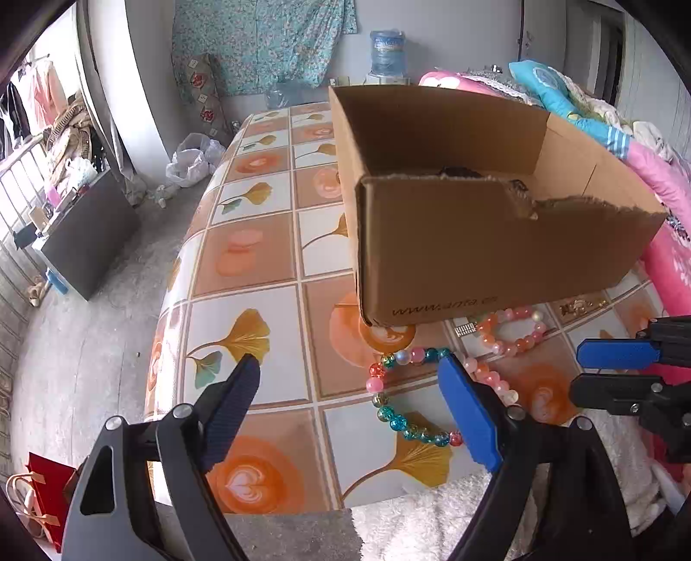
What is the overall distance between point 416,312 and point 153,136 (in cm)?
178.4

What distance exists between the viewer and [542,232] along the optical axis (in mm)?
109

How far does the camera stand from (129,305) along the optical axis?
80.3 centimetres

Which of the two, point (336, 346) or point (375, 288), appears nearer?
point (375, 288)

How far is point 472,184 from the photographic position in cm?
8.7

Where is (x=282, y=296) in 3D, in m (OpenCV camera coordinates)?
(-0.048, 0.005, 0.199)

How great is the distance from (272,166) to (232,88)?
1.828 meters

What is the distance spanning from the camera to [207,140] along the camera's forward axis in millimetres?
1348

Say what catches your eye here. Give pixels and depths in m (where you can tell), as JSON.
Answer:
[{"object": "multicoloured bead strand", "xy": [406, 401]}, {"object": "pink-orange bead bracelet", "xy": [513, 332]}, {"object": "box", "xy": [496, 241], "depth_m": 0.114}, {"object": "red bag", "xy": [43, 487]}, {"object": "pink bed", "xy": [665, 181]}, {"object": "dark cabinet", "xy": [87, 233]}]

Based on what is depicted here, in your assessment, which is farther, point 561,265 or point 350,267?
point 350,267

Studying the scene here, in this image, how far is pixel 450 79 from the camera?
1.982ft

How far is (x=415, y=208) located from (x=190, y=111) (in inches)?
83.02

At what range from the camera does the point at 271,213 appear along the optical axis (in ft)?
0.864

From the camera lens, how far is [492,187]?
0.287ft

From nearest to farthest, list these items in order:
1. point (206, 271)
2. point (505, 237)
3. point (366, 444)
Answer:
point (505, 237) → point (366, 444) → point (206, 271)

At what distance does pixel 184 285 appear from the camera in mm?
211

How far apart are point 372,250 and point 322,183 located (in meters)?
0.212

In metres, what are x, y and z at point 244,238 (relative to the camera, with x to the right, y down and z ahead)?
(-0.098, -0.050, 0.240)
